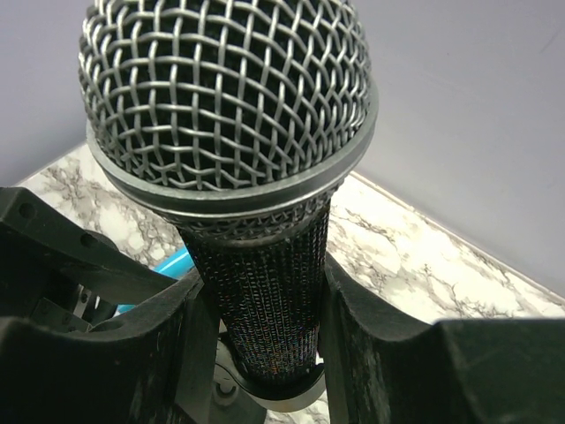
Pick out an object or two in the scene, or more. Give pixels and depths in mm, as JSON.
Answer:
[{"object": "microphone", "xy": [230, 97], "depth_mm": 56}]

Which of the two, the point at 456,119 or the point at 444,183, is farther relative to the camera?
the point at 444,183

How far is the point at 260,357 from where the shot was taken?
131mm

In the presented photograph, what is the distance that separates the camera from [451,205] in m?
0.584

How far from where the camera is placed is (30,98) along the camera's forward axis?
59.5 centimetres

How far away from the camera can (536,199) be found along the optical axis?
0.481 metres

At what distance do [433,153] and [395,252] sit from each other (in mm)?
171

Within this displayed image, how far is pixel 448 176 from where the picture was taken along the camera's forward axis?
1.803ft

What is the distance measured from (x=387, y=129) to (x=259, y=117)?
1.810 feet

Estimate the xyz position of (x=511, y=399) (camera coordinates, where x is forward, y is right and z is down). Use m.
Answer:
(0.030, 0.020, 0.016)

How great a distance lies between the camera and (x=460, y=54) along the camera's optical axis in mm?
424

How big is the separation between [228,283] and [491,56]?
1.484 ft

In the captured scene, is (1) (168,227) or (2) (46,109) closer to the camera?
(1) (168,227)

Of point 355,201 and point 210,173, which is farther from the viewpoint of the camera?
point 355,201

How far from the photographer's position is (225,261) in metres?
0.087

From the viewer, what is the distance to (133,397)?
4.8 cm

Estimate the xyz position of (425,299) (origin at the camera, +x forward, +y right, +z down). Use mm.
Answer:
(538, 220, 133)

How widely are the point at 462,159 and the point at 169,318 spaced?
0.535m
